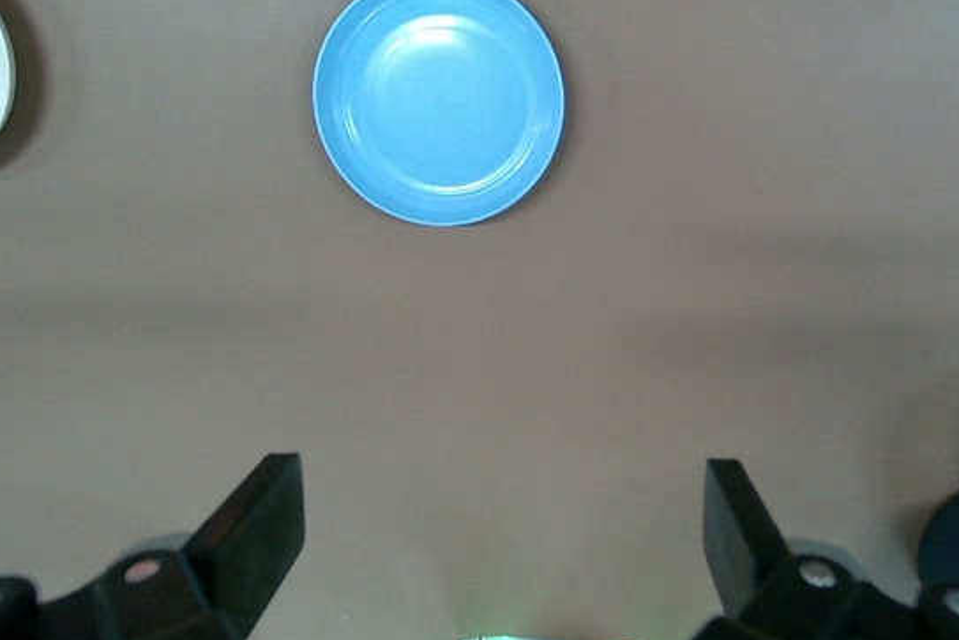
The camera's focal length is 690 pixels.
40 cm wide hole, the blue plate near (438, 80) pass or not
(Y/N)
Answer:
Y
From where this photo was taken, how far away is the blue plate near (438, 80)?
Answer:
It's about 551 mm away.
